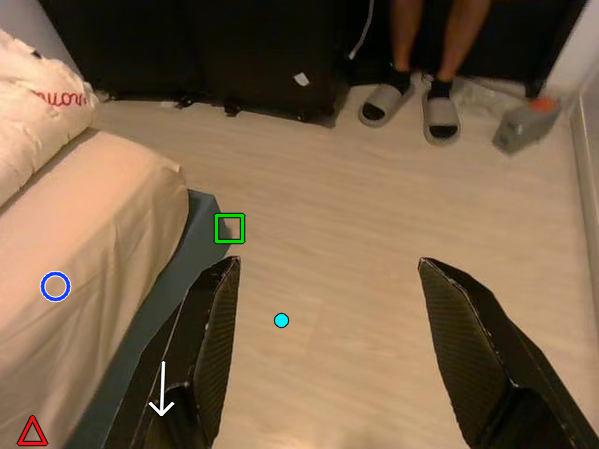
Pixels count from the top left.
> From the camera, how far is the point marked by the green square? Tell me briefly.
Its depth is about 1029mm.
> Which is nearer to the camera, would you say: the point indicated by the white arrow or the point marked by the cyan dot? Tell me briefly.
The nearer one is the point indicated by the white arrow.
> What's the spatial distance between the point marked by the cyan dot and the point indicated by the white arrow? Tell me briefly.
Roughly 825mm in a straight line.
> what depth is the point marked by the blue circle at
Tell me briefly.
Maybe 521mm.
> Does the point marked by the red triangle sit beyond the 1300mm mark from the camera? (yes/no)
No.
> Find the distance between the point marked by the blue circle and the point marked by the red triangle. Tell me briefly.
My estimate is 191mm.
